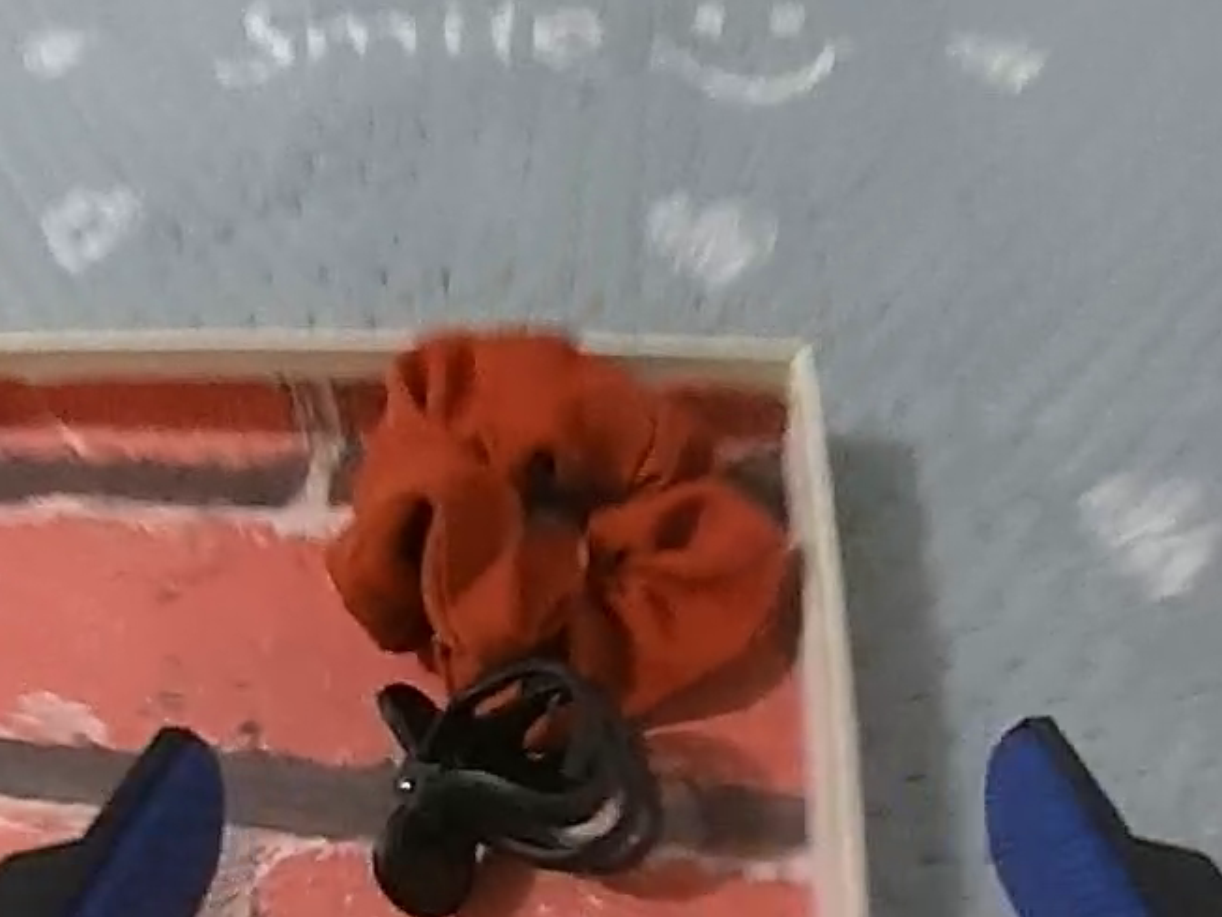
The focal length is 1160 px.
The real-world length of the red scrunchie comes to approximately 0.091 m.
